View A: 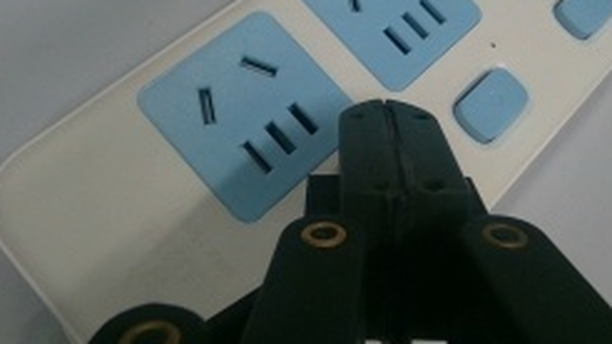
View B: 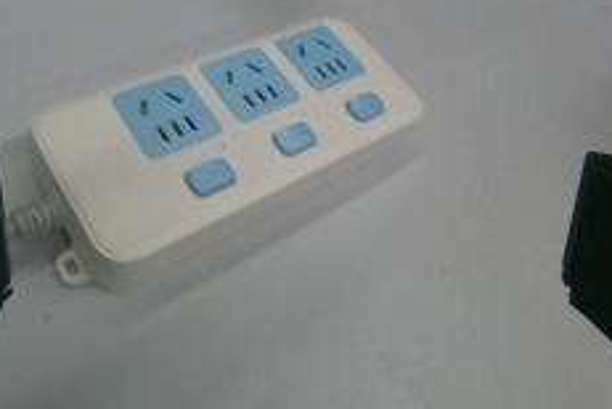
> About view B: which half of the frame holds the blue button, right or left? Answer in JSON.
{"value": "left"}
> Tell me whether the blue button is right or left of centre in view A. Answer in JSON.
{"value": "right"}
